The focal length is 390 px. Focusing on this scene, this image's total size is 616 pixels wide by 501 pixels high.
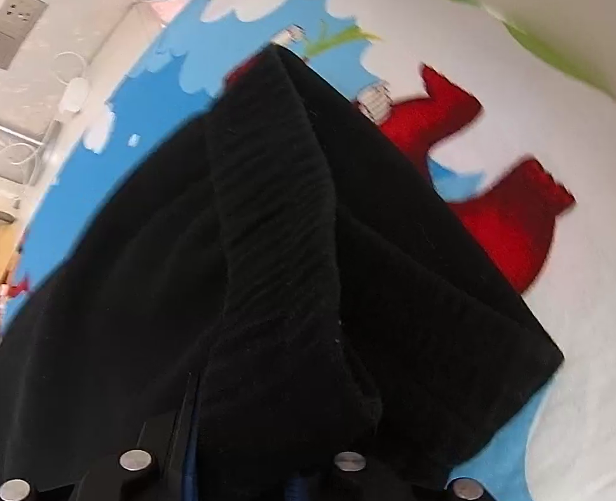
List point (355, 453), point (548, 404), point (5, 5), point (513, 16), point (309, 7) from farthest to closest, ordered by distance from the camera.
point (5, 5)
point (309, 7)
point (513, 16)
point (548, 404)
point (355, 453)

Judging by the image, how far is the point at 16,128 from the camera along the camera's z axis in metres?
0.681

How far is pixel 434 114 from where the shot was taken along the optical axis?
0.157 metres

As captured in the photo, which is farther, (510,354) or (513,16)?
(513,16)

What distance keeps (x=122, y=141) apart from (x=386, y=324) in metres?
0.313

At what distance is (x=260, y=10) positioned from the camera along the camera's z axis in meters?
0.261

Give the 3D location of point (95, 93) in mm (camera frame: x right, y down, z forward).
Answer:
(-348, -282, 560)

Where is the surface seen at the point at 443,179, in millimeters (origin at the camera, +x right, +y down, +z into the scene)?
(54, -28, 147)

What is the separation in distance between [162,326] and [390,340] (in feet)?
0.302

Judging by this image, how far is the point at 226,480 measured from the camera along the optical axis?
8.8 centimetres

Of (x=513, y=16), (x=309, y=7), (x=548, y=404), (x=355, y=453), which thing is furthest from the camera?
(x=309, y=7)

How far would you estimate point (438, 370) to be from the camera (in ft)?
0.357

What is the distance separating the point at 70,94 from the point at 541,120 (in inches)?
27.51

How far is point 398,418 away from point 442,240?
0.198 ft

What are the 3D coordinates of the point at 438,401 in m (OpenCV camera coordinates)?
(0.040, 0.043, 0.106)

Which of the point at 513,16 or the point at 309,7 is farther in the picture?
the point at 309,7

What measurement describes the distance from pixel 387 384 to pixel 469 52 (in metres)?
0.148

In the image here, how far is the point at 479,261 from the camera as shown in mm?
123

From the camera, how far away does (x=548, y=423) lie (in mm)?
99

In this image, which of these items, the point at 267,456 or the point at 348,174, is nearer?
the point at 267,456

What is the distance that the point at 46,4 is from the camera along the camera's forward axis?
1.738ft

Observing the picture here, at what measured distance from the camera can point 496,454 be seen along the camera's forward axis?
105mm

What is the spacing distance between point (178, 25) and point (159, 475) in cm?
40.6
